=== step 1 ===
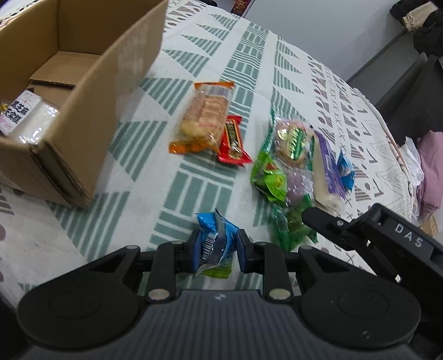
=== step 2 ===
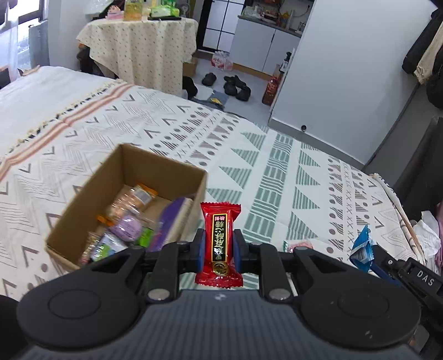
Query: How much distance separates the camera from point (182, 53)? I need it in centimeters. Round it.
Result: Roughly 80 cm from the viewpoint.
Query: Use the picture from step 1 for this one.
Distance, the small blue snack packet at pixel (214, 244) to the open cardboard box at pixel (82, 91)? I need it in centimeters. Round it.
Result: Roughly 12 cm in a straight line.
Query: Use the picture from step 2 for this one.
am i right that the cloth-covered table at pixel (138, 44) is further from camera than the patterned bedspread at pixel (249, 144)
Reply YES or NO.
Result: YES
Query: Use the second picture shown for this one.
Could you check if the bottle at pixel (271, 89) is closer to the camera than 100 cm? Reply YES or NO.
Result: NO
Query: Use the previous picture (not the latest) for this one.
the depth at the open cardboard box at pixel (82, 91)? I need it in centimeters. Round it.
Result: Depth: 7 cm.
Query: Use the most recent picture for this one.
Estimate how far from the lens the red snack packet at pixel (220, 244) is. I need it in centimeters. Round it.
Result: Roughly 13 cm from the viewpoint.
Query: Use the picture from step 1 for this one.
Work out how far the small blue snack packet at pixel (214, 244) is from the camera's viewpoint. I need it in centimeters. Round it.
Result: 13 cm.
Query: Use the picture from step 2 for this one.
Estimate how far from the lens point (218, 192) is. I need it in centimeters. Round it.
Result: Point (218, 192) sits about 40 cm away.
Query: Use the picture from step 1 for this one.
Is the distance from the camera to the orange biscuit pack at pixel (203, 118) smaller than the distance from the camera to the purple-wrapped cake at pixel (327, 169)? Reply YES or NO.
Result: YES
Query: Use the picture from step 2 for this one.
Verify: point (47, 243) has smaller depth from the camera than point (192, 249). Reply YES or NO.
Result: NO
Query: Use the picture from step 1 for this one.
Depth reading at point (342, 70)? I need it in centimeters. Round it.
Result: About 118 cm.
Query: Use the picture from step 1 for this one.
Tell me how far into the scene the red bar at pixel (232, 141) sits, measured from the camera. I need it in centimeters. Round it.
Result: It's roughly 20 cm from the lens.
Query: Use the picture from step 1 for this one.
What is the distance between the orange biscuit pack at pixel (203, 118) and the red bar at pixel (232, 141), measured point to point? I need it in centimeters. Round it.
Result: Best guess: 4 cm.
